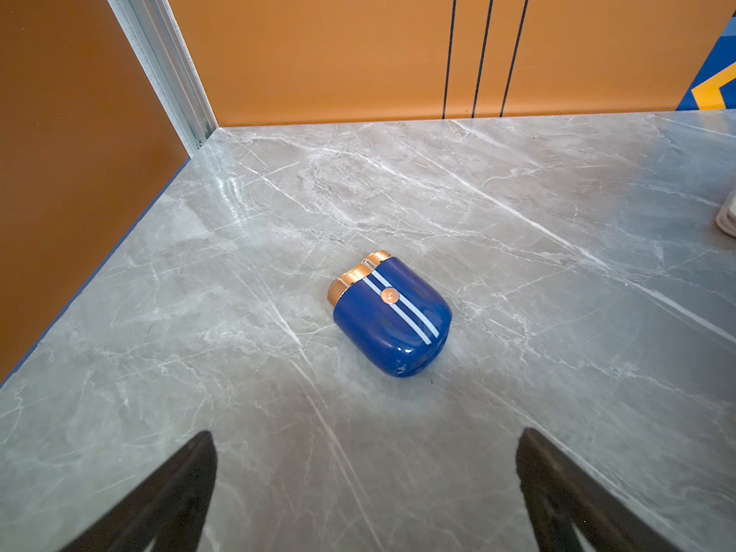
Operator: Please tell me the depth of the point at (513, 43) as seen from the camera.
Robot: About 34.9 centimeters from the camera.
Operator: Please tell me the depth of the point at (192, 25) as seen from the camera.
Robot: About 37.1 centimeters from the camera.
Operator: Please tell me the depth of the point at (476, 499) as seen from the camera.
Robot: About 14.2 centimeters from the camera.
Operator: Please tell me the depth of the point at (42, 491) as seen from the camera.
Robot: About 16.0 centimeters from the camera.
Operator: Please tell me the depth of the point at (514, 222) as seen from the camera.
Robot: About 25.1 centimeters from the camera.
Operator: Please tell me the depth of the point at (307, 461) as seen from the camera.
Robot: About 15.8 centimeters from the camera.
